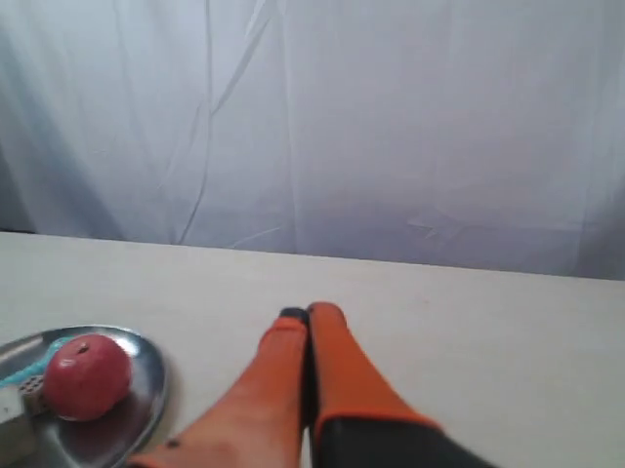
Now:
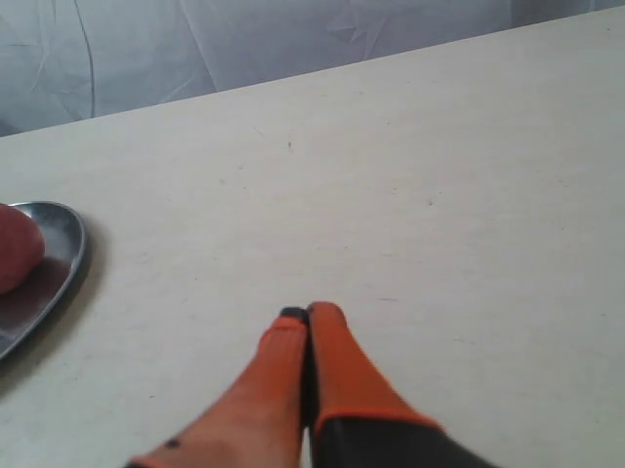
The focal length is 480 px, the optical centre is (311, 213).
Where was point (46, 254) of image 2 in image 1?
[131, 388]
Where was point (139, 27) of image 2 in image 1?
[250, 180]
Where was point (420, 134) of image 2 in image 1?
[474, 370]
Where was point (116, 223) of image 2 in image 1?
[194, 372]
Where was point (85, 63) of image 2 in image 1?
[196, 193]
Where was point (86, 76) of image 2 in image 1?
[193, 202]
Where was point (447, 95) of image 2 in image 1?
[504, 335]
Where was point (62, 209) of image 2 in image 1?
[153, 344]
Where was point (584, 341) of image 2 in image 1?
out of view
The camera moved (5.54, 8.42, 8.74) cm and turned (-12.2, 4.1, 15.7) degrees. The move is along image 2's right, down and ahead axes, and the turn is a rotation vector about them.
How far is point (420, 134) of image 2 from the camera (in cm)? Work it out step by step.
Match in image 1: (474, 370)
Lens distortion: small
Without the rotation = (474, 370) rotated by (12.2, -4.1, -15.7) degrees = (452, 220)
Parallax in y = 220 - 134 = 86 px
Pixels from centre = 220 - 213 = 7 px
Depth = (focal length * move down - pixels from centre * move ahead) / parallax = (480 * 8.42 - 7 * 8.74) / 86 = (4041.6 - 61.18) / 86 = 3980.42 / 86 = 46.3 cm
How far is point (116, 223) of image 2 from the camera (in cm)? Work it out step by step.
Match in image 1: (194, 372)
Lens distortion: small
Without the rotation = (194, 372) rotated by (12.2, -4.1, -15.7) degrees = (197, 296)
Parallax in x = 197 - 116 = 81 px
Pixels from centre = 197 - 311 = -114 px
Depth = (focal length * move right - pixels from centre * move ahead) / parallax = (480 * 5.54 - (-114) * 8.74) / 81 = (2659.2 - (-996.36)) / 81 = 3655.56 / 81 = 45.1 cm
